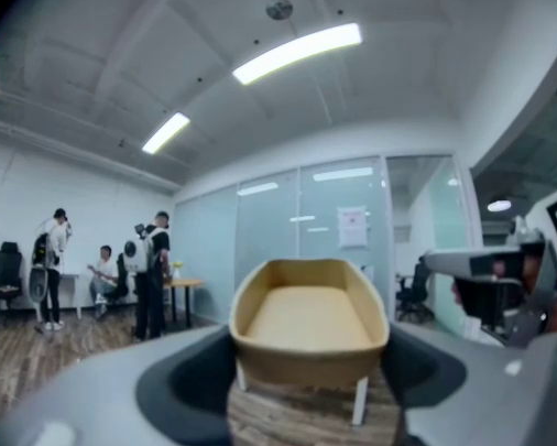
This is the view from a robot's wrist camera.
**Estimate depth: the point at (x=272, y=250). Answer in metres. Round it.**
roughly 2.2 m

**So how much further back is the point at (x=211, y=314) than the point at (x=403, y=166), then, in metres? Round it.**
roughly 0.9 m

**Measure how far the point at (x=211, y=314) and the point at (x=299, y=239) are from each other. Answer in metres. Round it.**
roughly 2.0 m

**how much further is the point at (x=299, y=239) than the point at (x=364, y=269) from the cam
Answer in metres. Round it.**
roughly 0.6 m

